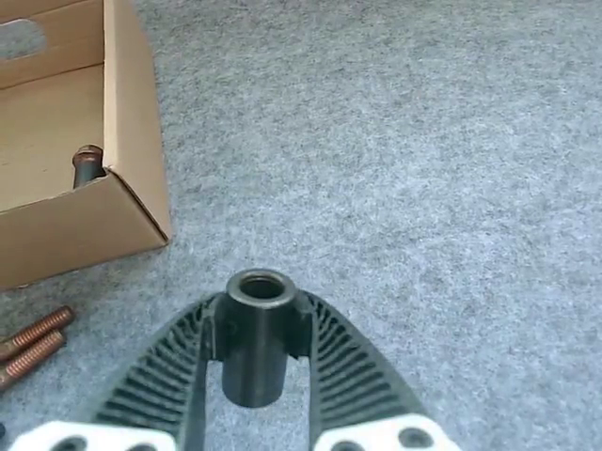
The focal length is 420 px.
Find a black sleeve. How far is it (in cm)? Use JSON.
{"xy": [255, 331], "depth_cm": 11.1}
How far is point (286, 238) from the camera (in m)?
0.226
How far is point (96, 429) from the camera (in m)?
0.074
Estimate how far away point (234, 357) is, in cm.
11.7
